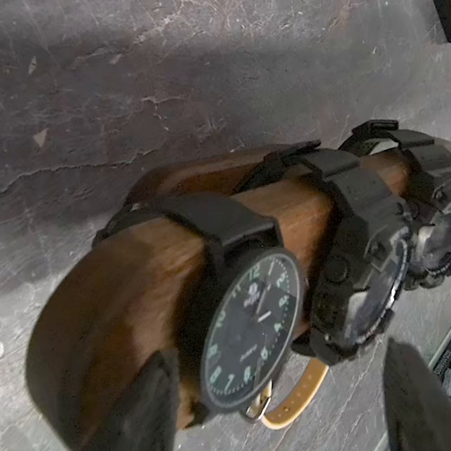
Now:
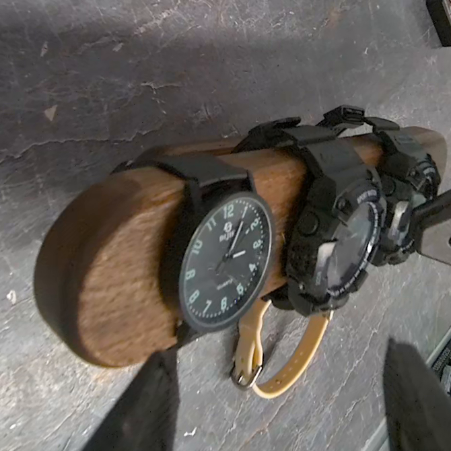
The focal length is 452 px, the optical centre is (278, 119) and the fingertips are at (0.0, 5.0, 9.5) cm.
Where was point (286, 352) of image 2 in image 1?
[293, 374]
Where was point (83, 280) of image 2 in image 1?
[87, 377]
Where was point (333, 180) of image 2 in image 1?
[364, 219]
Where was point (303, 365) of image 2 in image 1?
[312, 390]
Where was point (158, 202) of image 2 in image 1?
[175, 271]
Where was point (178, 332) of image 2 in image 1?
[195, 410]
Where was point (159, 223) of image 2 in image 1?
[176, 295]
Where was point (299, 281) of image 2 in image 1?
[324, 331]
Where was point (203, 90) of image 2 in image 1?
[208, 102]
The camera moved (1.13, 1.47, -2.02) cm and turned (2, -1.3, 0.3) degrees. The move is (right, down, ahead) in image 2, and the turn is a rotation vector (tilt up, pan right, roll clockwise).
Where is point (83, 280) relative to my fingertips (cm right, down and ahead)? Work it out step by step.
In image 1: (87, 377)
Lens distortion: small
Corrected for the turn = (87, 377) rotated by (-2, 1.3, -0.3) degrees = (97, 397)
Shift in y = 397 - 280 = 117 px
Pixels from centre = 397 - 119 = 278 px
Depth = (focal length * move down - pixels from centre * move ahead) / shift = (452 * 1.47 - 278 * (-2.02)) / 117 = (664.44 - (-561.56)) / 117 = 1226 / 117 = 10.5 cm
Right of the camera: about -4.5 cm
Down from the camera: about 3.5 cm
Offset = (right, down, depth) - fingertips = (-4.5, 3.5, 10.5) - (0.0, 5.0, 9.5) = (-4.5, -1.5, 1.0) cm
Is that point where the fingertips would close? no
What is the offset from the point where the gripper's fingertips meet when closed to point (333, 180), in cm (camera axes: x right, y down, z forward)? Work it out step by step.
In image 1: (364, 219)
Lens distortion: small
Corrected for the turn = (364, 219) rotated by (-2, 1.3, -0.3) degrees = (376, 236)
Shift in y = 236 - 180 = 56 px
Pixels from centre = 236 - 119 = 117 px
Depth = (focal length * move down - pixels from centre * move ahead) / shift = (452 * 1.47 - 117 * (-2.02)) / 56 = (664.44 - (-236.34)) / 56 = 900.78 / 56 = 16.1 cm
Right of the camera: about 2.0 cm
Down from the camera: about 2.0 cm
Offset = (right, down, depth) - fingertips = (2.0, 2.0, 16.1) - (0.0, 5.0, 9.5) = (2.0, -3.0, 6.6) cm
Is that point where the fingertips would close? no
